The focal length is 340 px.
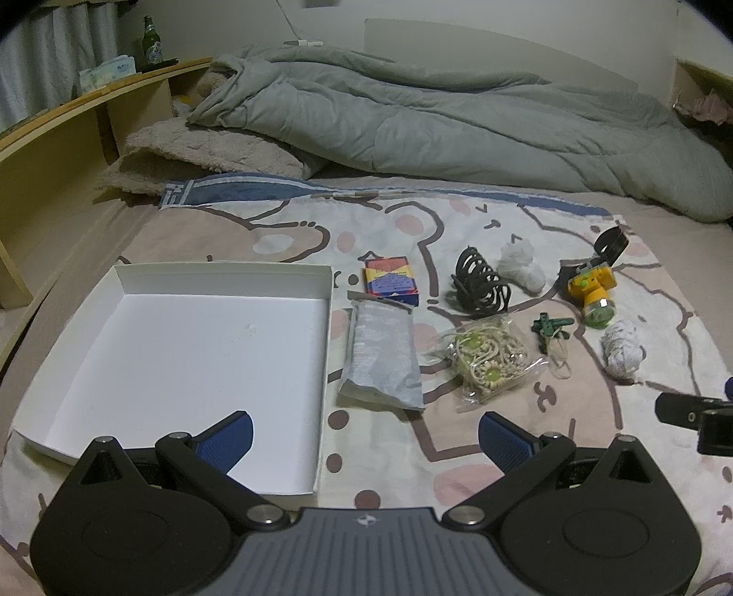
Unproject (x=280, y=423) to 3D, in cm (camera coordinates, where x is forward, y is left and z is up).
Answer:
(29.8, 7.8, -8.1)

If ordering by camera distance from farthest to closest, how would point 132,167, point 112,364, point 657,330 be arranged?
point 132,167
point 657,330
point 112,364

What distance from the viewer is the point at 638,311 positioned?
15.70 inches

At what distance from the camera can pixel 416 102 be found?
2.326ft

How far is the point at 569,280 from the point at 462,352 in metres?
0.23

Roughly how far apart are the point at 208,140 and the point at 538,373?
70.4 centimetres

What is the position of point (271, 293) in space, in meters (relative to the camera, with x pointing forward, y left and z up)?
(0.415, 0.117, 0.051)

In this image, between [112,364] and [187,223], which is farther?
[187,223]

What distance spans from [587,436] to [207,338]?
0.42 metres

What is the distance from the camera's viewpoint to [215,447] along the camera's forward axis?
0.11m

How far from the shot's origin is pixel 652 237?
22.95 inches

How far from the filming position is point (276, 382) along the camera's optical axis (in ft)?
1.09

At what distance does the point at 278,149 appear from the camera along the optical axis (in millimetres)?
634

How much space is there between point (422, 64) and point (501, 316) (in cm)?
103.8

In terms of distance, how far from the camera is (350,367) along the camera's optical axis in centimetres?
32.2

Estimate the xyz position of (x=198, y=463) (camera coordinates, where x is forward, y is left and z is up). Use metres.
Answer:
(0.078, 0.044, -0.034)

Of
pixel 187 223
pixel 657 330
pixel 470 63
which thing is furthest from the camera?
pixel 470 63

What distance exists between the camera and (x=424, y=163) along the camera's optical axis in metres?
0.68

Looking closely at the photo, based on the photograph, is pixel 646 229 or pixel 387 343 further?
pixel 646 229

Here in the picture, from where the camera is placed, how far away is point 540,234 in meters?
0.52

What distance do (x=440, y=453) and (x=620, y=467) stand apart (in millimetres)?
215

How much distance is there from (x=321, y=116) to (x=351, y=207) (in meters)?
0.26

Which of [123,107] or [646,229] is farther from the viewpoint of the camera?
[123,107]
